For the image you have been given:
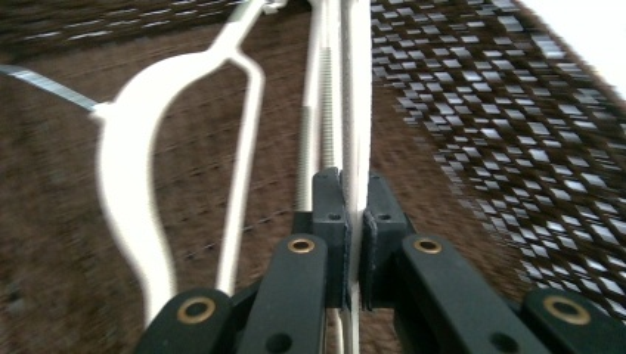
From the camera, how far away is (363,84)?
0.085m

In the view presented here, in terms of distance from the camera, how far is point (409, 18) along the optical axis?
23.2 cm

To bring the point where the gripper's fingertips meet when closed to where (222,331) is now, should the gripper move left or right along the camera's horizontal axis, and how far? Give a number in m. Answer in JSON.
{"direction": "left", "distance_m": 0.025}

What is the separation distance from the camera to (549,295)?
0.059m

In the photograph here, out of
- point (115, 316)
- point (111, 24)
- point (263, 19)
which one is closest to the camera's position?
point (115, 316)

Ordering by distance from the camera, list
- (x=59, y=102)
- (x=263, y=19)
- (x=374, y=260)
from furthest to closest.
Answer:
(x=263, y=19), (x=59, y=102), (x=374, y=260)

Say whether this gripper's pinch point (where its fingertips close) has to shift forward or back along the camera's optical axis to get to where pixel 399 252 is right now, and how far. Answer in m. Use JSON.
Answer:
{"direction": "back", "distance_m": 0.038}

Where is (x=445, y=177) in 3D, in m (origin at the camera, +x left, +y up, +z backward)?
(-0.105, -0.001, -0.255)

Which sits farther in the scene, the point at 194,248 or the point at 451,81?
the point at 451,81

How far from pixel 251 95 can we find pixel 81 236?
0.488 ft

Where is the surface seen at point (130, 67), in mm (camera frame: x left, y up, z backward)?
(139, 84, -243)

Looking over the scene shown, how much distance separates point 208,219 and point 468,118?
190mm

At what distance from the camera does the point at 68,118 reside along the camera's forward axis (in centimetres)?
21.6

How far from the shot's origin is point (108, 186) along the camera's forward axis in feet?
0.662

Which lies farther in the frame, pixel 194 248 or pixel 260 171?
pixel 260 171

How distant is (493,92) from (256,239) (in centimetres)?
17.7

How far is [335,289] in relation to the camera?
3.29 inches

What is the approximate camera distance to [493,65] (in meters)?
0.193

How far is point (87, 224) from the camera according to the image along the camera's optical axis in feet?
0.622

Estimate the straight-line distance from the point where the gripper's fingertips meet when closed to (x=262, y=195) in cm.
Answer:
11.6

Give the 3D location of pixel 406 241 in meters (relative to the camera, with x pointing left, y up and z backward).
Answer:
(-0.022, -0.015, -0.075)

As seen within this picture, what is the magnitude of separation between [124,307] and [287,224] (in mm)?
103

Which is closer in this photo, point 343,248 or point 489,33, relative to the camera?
point 343,248

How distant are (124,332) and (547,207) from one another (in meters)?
0.257

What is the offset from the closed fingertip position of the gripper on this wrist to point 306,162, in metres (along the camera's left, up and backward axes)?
(0.015, 0.018, -0.124)

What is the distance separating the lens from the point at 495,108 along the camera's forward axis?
0.203 m

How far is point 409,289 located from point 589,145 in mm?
161
